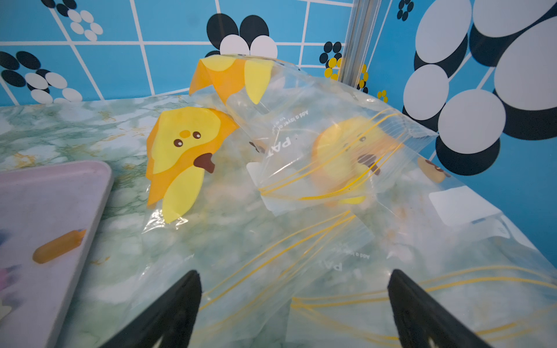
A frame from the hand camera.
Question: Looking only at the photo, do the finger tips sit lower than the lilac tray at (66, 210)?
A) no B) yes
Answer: B)

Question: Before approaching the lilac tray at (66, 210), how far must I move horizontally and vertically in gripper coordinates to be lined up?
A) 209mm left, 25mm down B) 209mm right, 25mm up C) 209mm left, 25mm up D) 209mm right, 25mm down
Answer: A)

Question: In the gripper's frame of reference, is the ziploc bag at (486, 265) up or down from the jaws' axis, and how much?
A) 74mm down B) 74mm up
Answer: A)

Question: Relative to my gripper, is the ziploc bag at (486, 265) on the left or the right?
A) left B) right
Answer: B)

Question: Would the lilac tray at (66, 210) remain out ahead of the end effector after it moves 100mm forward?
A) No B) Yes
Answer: A)

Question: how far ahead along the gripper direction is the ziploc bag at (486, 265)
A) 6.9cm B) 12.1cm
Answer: A)

